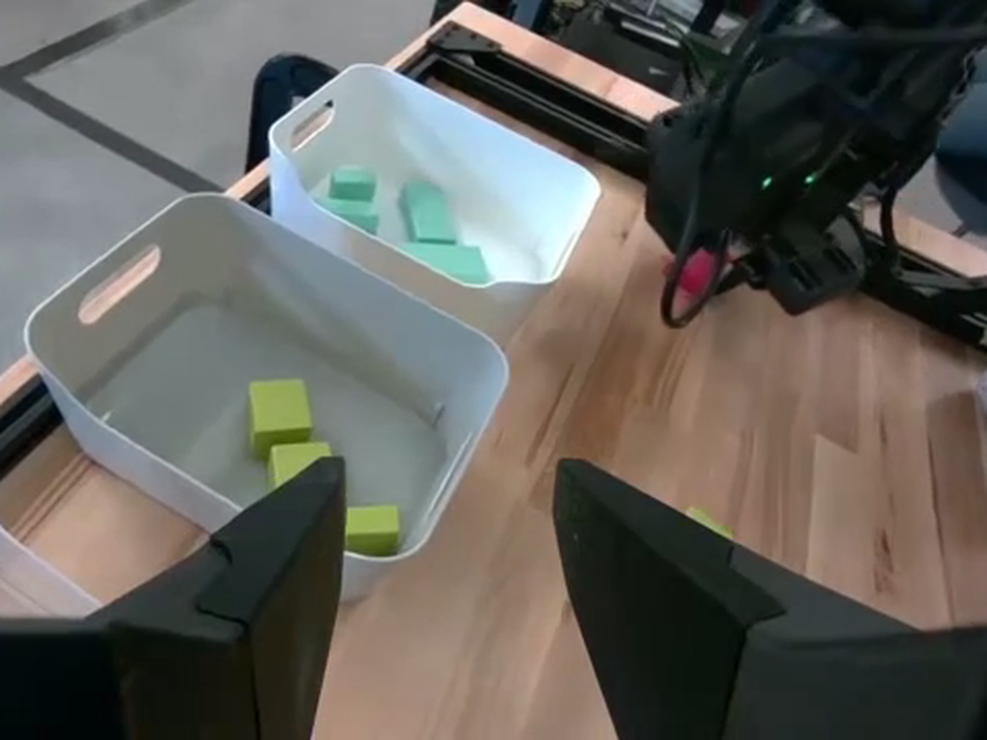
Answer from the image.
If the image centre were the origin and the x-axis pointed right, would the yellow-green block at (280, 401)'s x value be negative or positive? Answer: Negative
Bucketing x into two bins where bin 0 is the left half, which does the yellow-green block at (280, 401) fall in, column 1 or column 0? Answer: Column 0
